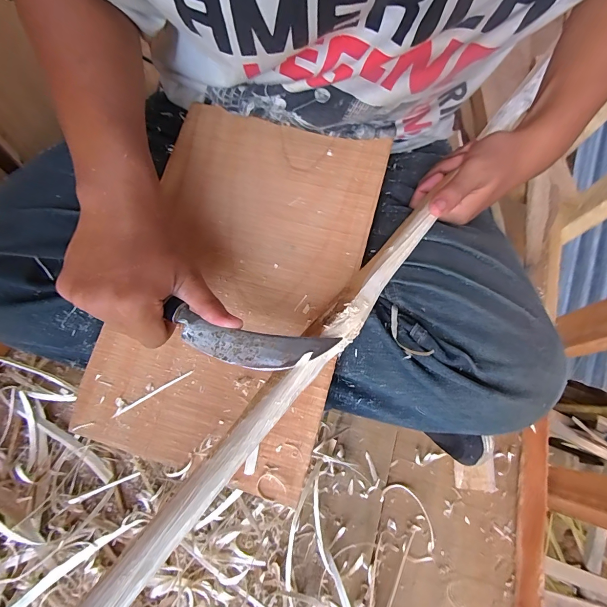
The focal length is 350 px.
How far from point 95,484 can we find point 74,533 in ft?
0.161

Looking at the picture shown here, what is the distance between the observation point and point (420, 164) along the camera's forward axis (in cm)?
38.8

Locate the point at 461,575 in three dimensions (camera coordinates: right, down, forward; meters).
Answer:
(0.179, 0.310, 0.401)

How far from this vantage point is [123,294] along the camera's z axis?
22.1 centimetres

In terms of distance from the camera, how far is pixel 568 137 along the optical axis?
0.999 feet

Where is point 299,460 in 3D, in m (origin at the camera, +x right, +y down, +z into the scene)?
(-0.003, 0.121, 0.272)

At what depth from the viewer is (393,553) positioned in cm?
40.8

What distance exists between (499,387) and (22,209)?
425 millimetres

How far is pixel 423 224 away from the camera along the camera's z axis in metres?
0.293

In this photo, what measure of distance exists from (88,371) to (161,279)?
129 mm

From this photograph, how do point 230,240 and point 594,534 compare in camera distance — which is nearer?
point 230,240

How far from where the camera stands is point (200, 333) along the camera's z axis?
0.805ft

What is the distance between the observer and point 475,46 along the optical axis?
9.10 inches

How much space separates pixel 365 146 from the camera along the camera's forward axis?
331 mm

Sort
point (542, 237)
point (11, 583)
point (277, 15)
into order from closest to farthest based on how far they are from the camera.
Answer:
point (277, 15) < point (11, 583) < point (542, 237)

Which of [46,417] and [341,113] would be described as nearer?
[341,113]

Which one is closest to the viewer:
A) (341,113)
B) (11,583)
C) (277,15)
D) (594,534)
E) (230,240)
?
(277,15)

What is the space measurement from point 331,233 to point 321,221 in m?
0.015

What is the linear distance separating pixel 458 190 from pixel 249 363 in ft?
0.724

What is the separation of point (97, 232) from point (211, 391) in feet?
0.479

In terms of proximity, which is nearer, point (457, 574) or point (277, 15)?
point (277, 15)

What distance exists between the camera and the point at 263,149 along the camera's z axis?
1.108 feet

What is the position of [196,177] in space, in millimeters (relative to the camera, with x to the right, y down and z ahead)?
(-102, -120, 336)
